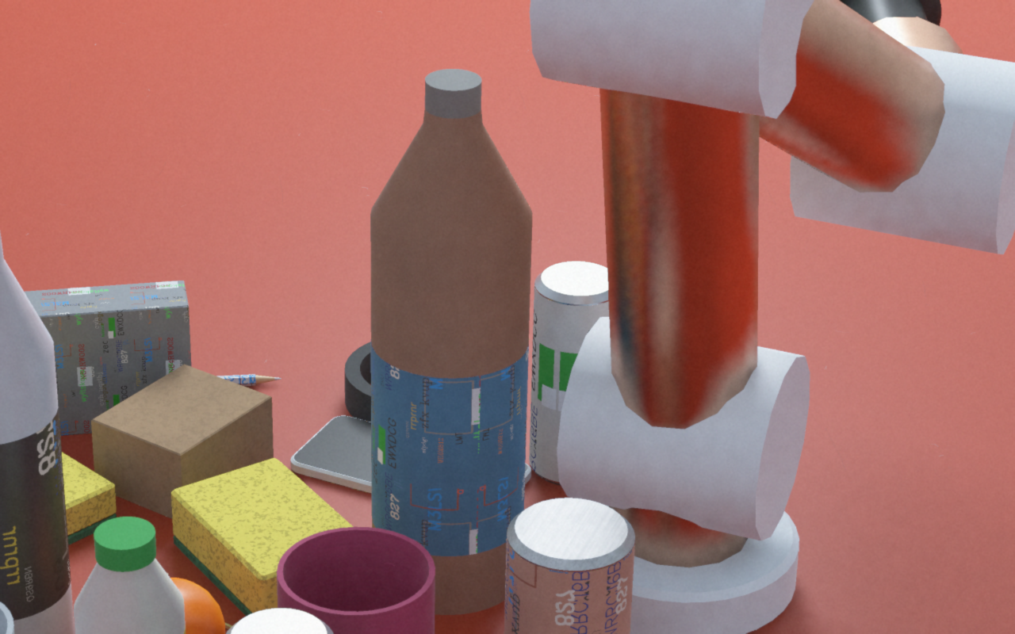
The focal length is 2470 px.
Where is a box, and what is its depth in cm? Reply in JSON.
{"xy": [180, 436], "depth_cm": 148.1}
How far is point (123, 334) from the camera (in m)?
1.548
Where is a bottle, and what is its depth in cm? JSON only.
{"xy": [451, 346], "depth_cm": 132.6}
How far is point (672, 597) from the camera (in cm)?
137.1
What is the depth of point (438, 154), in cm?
130.0
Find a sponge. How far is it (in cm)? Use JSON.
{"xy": [247, 528], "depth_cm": 141.5}
